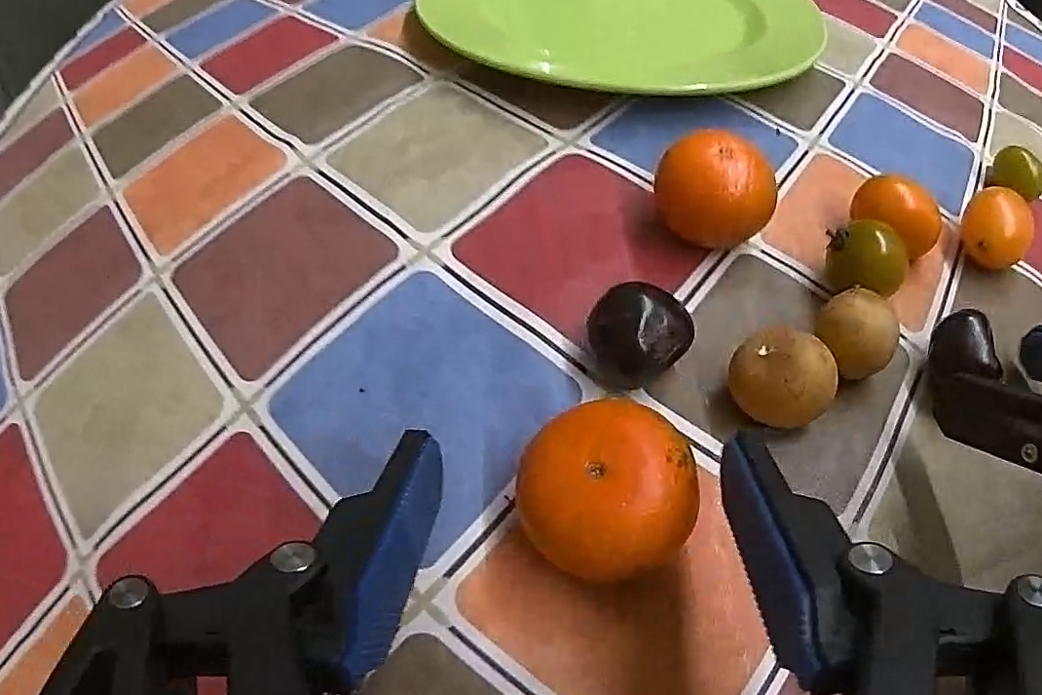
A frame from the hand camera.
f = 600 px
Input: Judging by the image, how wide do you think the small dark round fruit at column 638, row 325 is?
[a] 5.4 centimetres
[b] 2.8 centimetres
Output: [b] 2.8 centimetres
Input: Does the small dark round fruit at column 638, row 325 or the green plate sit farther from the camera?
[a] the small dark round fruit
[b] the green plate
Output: [b] the green plate
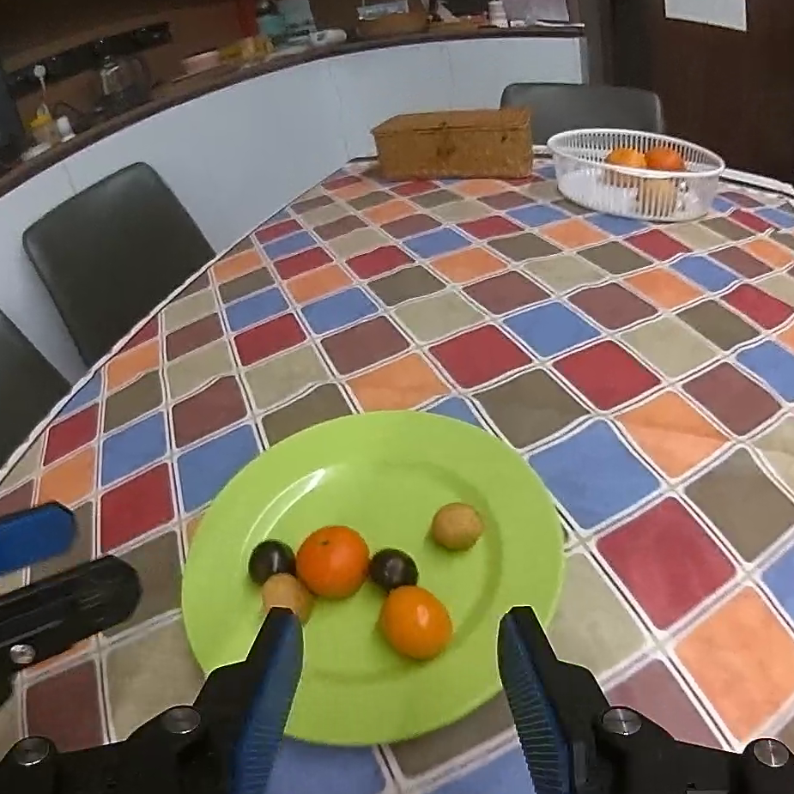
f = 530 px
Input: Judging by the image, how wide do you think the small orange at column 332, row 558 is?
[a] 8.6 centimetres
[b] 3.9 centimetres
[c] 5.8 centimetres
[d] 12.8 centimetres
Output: [b] 3.9 centimetres
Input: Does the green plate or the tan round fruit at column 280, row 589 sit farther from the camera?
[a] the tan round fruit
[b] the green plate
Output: [b] the green plate
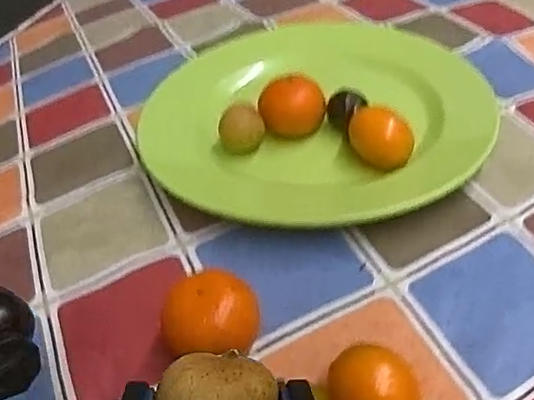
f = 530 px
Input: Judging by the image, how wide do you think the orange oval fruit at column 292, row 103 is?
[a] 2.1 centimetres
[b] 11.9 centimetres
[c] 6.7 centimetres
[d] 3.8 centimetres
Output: [d] 3.8 centimetres
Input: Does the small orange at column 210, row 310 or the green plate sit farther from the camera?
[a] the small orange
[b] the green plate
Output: [b] the green plate
